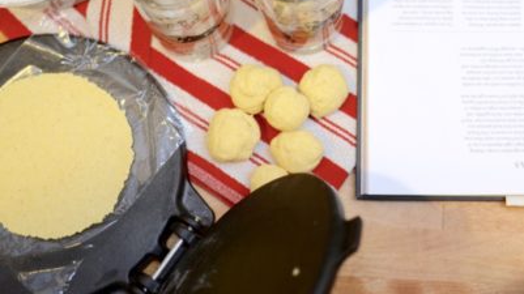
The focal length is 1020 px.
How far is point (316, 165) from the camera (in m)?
0.832
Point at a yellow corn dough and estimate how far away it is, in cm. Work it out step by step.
Pixel: (324, 89)
Edge pixels: (319, 65), (328, 113)
Span in the image = sqrt((328 - 319)**2 + (113 - 65)**2) = 49 px
Physical span ~ 3.9 cm
Depth = focal length * physical span / span in the image = 1020 * 3.9 / 49 = 81.2 cm
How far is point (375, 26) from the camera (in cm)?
86.4
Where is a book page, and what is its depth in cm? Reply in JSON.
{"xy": [488, 41], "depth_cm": 85.9}
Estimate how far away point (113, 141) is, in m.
0.815
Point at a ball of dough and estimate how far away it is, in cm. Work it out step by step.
Pixel: (233, 135)
Edge pixels: (221, 161), (242, 111)
Span in the image = sqrt((242 - 221)**2 + (161 - 111)**2) = 54 px
Physical span ~ 4.3 cm
Depth = focal length * physical span / span in the image = 1020 * 4.3 / 54 = 81.2 cm
